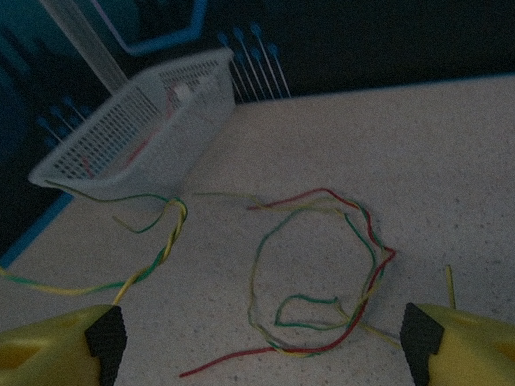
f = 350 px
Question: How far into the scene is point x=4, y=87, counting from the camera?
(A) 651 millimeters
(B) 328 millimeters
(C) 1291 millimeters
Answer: A

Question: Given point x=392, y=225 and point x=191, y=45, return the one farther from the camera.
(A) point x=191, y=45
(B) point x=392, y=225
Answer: A

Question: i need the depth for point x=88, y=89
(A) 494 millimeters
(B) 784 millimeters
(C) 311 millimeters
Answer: B

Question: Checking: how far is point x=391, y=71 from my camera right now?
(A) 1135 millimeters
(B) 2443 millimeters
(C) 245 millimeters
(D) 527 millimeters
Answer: D

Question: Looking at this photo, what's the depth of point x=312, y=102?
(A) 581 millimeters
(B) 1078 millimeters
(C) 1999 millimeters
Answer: A

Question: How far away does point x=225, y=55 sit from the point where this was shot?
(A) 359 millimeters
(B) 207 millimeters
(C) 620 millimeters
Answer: C

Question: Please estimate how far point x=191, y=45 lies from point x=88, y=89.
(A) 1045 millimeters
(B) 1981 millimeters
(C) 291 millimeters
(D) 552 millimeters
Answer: C

